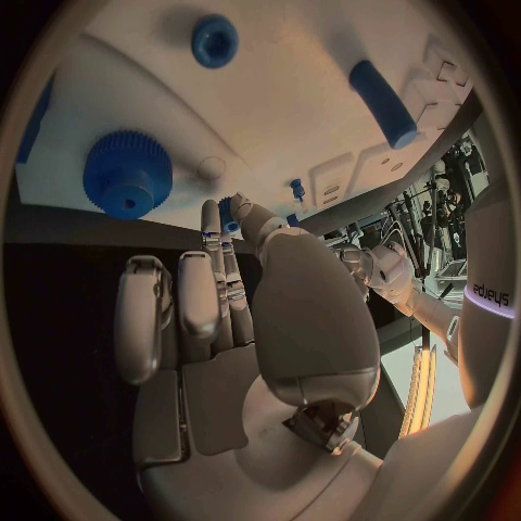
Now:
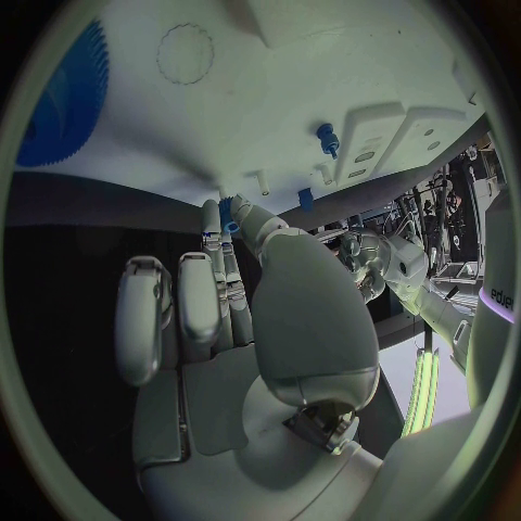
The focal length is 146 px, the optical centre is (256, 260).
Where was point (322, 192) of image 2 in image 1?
[305, 216]
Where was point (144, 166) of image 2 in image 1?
[182, 214]
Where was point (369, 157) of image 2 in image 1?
[336, 189]
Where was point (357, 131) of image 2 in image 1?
[318, 180]
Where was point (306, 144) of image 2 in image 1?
[284, 192]
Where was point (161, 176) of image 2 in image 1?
[190, 218]
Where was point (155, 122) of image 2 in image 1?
[192, 194]
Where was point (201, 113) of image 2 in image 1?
[218, 189]
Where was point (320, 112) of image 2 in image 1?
[289, 175]
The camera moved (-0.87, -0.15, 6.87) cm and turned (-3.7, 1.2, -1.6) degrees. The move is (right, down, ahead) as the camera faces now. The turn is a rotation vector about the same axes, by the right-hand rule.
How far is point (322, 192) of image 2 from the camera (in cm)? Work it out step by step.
In image 1: (305, 216)
Lens distortion: too large to triangulate
Depth by eye ≈ 22.1 cm
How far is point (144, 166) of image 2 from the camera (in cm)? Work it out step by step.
In image 1: (182, 214)
Lens distortion: too large to triangulate
Depth by eye ≈ 7.5 cm
